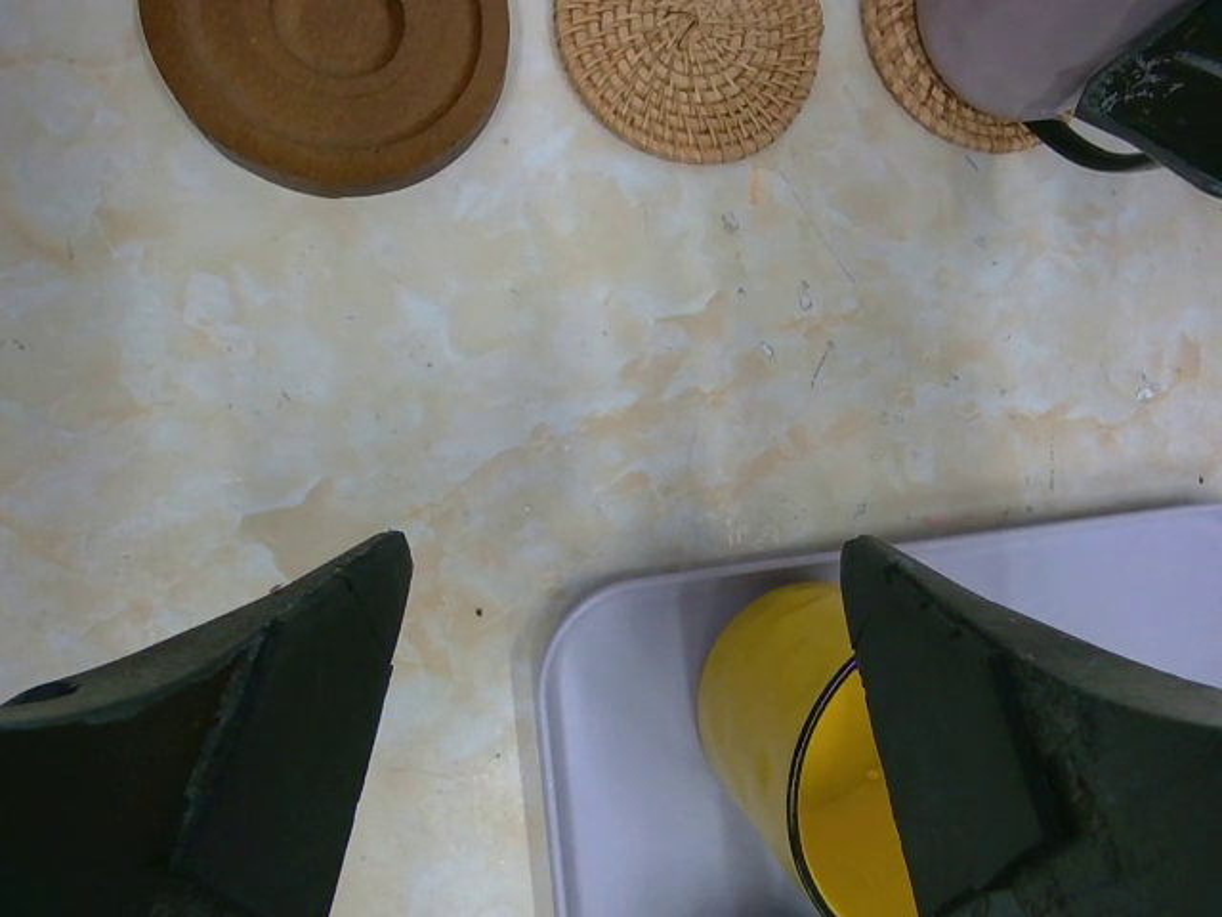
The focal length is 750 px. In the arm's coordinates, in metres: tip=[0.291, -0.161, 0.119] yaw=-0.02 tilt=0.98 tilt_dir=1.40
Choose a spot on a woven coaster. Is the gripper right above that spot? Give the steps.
Woven coaster: at (697, 81)
Where the gripper would land: (563, 544)
Offset right in the picture ~ 0.045 m
Offset up in the picture ~ 0.161 m
Picture right, in the arm's axes = (cos(yaw), sin(yaw)) = (cos(-0.02), sin(-0.02)) = (1.000, -0.020)
Picture up, in the arm's axes = (-sin(yaw), cos(yaw)) = (0.020, 1.000)
Move = offset right * picture right + offset up * picture up = 0.045 * (1.000, -0.020) + 0.161 * (0.020, 1.000) = (0.048, 0.160) m
New position = tip + move = (0.291, -0.161) + (0.048, 0.160) = (0.339, -0.001) m
Distance to move = sqrt(0.048**2 + 0.160**2) = 0.167 m
Lined up (within 0.02 m)? 0.167 >= 0.02, so no
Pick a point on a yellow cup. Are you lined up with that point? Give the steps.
Yellow cup: at (787, 736)
Where the gripper would land: (563, 544)
Offset right in the picture ~ 0.046 m
Offset up in the picture ~ -0.045 m
Picture right, in the arm's axes = (cos(yaw), sin(yaw)) = (cos(-0.02), sin(-0.02)) = (1.000, -0.020)
Picture up, in the arm's axes = (-sin(yaw), cos(yaw)) = (0.020, 1.000)
Move = offset right * picture right + offset up * picture up = 0.046 * (1.000, -0.020) + (-0.045) * (0.020, 1.000) = (0.045, -0.046) m
New position = tip + move = (0.291, -0.161) + (0.045, -0.046) = (0.336, -0.207) m
Distance to move = sqrt(0.045**2 + (-0.046)**2) = 0.064 m
Lined up (within 0.02 m)? 0.064 >= 0.02, so no
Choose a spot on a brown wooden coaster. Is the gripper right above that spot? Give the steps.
Brown wooden coaster: at (333, 96)
Where the gripper would land: (563, 544)
Offset right in the picture ~ -0.075 m
Offset up in the picture ~ 0.140 m
Picture right, in the arm's axes = (cos(yaw), sin(yaw)) = (cos(-0.02), sin(-0.02)) = (1.000, -0.020)
Picture up, in the arm's axes = (-sin(yaw), cos(yaw)) = (0.020, 1.000)
Move = offset right * picture right + offset up * picture up = -0.075 * (1.000, -0.020) + 0.140 * (0.020, 1.000) = (-0.072, 0.142) m
New position = tip + move = (0.291, -0.161) + (-0.072, 0.142) = (0.219, -0.019) m
Distance to move = sqrt((-0.072)**2 + 0.142**2) = 0.159 m
Lined up (within 0.02 m)? 0.159 >= 0.02, so no
